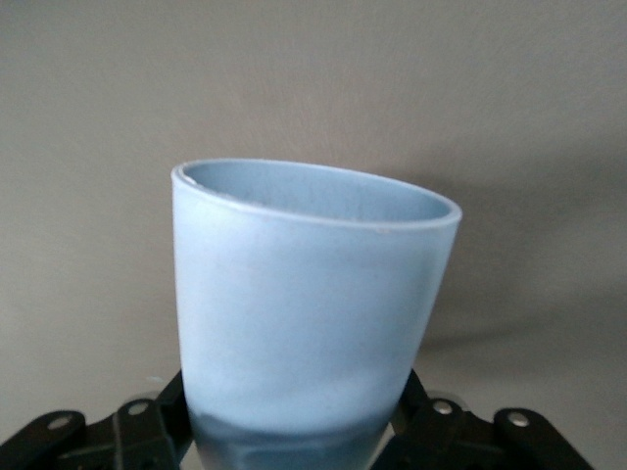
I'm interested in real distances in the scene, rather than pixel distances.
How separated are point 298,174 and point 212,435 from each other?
0.307 feet

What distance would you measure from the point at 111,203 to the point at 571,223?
27.1cm

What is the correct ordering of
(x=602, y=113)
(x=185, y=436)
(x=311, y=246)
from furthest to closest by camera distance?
(x=602, y=113), (x=185, y=436), (x=311, y=246)

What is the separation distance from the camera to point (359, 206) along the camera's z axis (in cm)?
15.1

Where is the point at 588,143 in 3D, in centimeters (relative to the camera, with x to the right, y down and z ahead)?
(11.6, -4.0, 16.1)

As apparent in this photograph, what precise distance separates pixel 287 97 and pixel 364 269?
14.7 cm

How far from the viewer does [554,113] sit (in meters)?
0.163

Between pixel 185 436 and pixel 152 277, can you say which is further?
pixel 152 277

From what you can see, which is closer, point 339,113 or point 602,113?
point 602,113

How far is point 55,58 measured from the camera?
248 mm

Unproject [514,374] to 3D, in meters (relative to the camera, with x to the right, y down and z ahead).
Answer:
(0.101, 0.071, 0.192)

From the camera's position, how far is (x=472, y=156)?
0.177 metres

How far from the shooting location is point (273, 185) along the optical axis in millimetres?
146

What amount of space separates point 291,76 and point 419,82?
0.217ft

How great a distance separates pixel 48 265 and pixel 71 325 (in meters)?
0.051

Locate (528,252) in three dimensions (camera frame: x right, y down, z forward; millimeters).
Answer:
(100, 7, 178)

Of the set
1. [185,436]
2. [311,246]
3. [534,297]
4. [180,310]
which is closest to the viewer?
[311,246]

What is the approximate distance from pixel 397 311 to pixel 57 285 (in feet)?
0.992

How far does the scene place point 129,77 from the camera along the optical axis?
232 mm

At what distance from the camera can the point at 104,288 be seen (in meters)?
0.278

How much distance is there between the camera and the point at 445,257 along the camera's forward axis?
0.341 feet

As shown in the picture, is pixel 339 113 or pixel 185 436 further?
pixel 339 113

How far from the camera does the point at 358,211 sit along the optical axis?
0.499 feet
